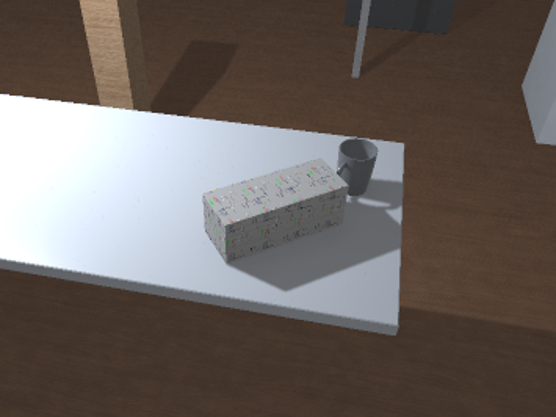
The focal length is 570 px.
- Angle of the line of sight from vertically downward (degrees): 50
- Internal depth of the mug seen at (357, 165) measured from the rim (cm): 9.4
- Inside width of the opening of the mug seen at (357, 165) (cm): 7.4
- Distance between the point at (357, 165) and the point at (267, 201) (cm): 22.8
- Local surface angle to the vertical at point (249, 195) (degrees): 90
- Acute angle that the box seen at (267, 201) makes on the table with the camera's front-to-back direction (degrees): 59
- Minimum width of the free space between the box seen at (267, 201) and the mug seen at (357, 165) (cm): 2.1
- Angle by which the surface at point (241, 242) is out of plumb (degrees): 0
